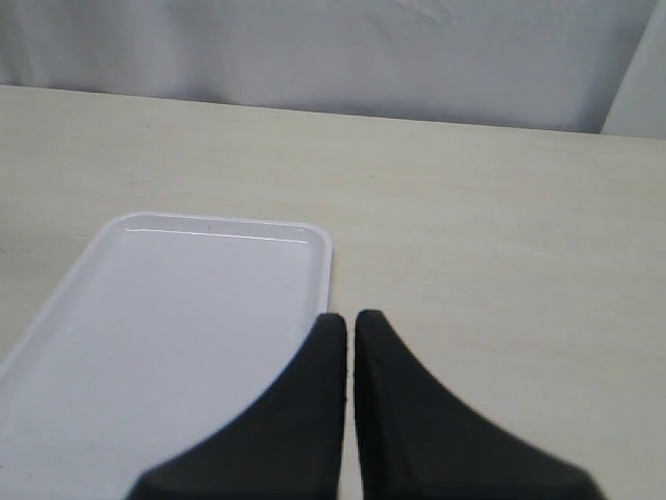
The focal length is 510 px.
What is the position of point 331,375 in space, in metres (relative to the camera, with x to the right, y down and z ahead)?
(0.000, 0.024, 0.086)

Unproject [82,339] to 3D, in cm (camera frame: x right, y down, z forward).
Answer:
(-17.5, 7.7, 36.4)

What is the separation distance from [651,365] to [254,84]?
0.58 m

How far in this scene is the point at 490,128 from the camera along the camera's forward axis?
70.1 cm

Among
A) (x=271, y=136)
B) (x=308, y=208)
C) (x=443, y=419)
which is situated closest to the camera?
(x=443, y=419)

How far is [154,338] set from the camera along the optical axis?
0.37 meters

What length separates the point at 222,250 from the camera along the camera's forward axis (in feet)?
1.47

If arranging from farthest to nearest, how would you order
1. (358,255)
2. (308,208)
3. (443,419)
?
(308,208)
(358,255)
(443,419)

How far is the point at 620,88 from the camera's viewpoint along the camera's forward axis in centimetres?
67.5

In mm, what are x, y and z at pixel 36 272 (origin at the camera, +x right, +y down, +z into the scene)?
(-238, 34, 418)

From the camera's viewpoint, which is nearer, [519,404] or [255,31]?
[519,404]

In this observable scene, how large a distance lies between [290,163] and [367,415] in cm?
51.2

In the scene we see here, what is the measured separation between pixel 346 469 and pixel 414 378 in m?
0.25

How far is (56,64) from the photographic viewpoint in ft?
2.40

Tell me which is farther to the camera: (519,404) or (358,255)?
(358,255)

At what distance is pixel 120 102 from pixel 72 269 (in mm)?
378

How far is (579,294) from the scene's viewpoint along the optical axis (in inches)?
16.74

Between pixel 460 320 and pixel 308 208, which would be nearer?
pixel 460 320

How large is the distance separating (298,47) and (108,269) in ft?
1.35

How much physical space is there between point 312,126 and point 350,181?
15.2 cm

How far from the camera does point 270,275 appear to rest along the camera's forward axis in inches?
16.71

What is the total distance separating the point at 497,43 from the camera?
668mm

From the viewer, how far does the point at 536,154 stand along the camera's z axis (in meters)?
0.64
